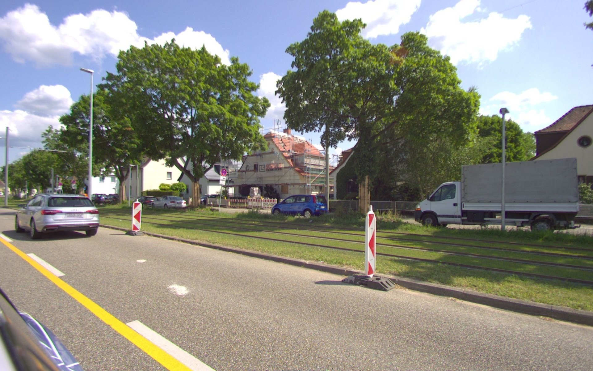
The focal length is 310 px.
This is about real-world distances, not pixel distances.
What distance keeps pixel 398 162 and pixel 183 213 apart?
17727 mm

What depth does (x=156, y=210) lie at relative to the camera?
1100 inches

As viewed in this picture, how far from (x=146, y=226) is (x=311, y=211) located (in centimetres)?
903

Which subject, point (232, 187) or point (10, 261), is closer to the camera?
point (10, 261)

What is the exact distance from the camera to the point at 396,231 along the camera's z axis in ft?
41.5

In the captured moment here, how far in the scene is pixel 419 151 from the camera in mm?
21924

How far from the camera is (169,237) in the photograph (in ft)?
33.9

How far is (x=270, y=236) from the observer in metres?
11.4

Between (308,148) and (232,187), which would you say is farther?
(232,187)

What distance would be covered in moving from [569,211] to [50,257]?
15.9 metres

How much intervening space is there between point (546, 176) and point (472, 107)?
3914 millimetres

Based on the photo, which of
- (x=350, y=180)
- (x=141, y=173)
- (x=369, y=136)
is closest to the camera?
(x=369, y=136)

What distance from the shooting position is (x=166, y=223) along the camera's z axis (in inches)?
677

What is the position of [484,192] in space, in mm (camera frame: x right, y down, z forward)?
(7964, 325, 12716)

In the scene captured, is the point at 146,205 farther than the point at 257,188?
No

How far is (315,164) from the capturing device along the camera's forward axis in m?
40.0

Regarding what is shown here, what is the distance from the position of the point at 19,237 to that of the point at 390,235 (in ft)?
42.4

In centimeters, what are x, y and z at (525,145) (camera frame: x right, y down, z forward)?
(3050, -491, 4019)

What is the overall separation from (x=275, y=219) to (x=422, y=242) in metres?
9.78

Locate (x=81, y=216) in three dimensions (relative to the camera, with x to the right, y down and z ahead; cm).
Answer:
(-610, 92, 893)

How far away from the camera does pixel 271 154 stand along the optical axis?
128 feet

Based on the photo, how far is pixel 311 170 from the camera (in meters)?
36.1

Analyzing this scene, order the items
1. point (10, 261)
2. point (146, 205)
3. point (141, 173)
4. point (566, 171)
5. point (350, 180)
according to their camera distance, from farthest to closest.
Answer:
point (141, 173)
point (350, 180)
point (146, 205)
point (566, 171)
point (10, 261)
